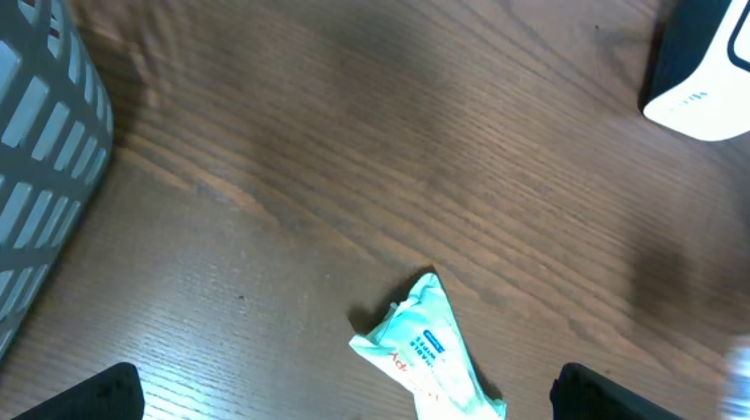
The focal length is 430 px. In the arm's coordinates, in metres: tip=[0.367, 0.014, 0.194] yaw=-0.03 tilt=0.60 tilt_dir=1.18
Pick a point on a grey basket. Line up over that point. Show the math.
Grey basket: pixel (15, 118)
Where the gripper would land: (270, 315)
Offset right in the image ~ -0.092 m
Offset up in the image ~ 0.074 m
Image right, in the arm's axes = (cos(yaw), sin(yaw)) = (cos(-0.03), sin(-0.03)) = (1.000, -0.030)
Image up, in the arm's axes = (-sin(yaw), cos(yaw)) = (0.030, 1.000)
Move = offset right * image right + offset up * image up = -0.092 * (1.000, -0.030) + 0.074 * (0.030, 1.000) = (-0.090, 0.077) m
Goal = tip + move = (0.367, 0.014) + (-0.090, 0.077) = (0.277, 0.091) m
Length of the move = sqrt((-0.090)**2 + 0.077**2) = 0.118 m
Lined up before the move (within 0.02 m)? 0.118 >= 0.02, so no
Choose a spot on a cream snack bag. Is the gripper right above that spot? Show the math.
Cream snack bag: pixel (414, 348)
Where the gripper would land: (270, 315)
Offset right in the image ~ 0.090 m
Offset up in the image ~ -0.018 m
Image right, in the arm's axes = (cos(yaw), sin(yaw)) = (cos(-0.03), sin(-0.03)) = (1.000, -0.030)
Image up, in the arm's axes = (-sin(yaw), cos(yaw)) = (0.030, 1.000)
Move = offset right * image right + offset up * image up = 0.090 * (1.000, -0.030) + (-0.018) * (0.030, 1.000) = (0.089, -0.021) m
Goal = tip + move = (0.367, 0.014) + (0.089, -0.021) = (0.456, -0.007) m
Length of the move = sqrt(0.089**2 + (-0.021)**2) = 0.091 m
Lined up (within 0.02 m)? 0.091 >= 0.02, so no
